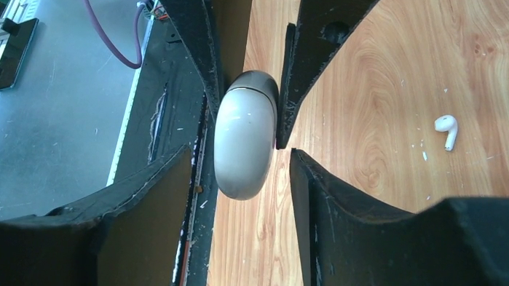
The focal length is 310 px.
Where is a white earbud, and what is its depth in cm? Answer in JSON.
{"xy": [446, 125], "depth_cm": 28.3}
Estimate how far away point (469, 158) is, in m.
0.274
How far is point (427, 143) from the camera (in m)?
0.291
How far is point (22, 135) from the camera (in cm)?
52.6
